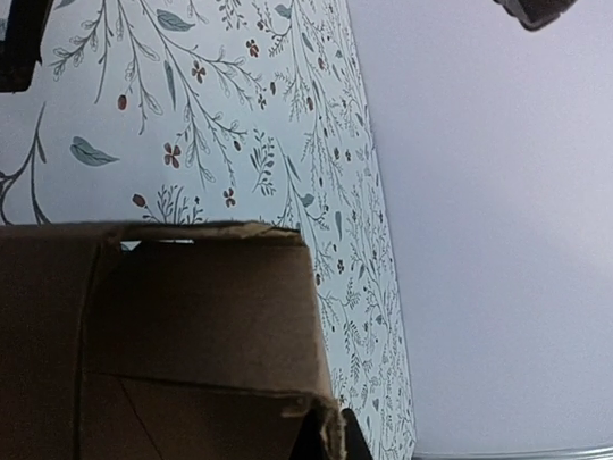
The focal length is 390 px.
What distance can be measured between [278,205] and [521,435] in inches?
27.97

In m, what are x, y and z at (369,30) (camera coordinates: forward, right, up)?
(0.546, 0.096, 0.313)

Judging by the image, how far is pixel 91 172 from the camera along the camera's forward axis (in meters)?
0.153

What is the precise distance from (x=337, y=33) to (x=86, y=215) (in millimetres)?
448

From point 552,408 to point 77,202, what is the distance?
0.803m

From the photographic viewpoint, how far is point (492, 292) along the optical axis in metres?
0.583

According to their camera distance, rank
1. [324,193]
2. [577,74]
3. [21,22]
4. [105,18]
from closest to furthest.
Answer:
1. [21,22]
2. [105,18]
3. [324,193]
4. [577,74]

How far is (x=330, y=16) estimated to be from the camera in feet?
1.542

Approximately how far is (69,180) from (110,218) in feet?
0.089

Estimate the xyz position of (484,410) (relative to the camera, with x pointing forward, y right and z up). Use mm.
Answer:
(644, 342, -354)

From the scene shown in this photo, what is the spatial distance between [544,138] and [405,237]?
27.4cm

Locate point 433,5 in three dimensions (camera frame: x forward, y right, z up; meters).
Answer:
(0.498, 0.189, 0.342)

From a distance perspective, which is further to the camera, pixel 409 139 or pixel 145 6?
pixel 409 139

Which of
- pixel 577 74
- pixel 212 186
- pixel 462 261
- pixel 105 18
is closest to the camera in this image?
pixel 105 18

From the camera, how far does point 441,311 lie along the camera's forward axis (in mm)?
628

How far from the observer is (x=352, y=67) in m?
0.527

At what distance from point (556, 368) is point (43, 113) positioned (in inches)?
30.31

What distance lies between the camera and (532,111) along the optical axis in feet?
1.595

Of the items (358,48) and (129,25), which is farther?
(358,48)

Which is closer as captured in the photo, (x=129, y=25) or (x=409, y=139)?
(x=129, y=25)

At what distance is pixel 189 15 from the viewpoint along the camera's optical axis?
216 mm

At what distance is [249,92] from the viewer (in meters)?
0.276

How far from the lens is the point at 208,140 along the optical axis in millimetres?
230
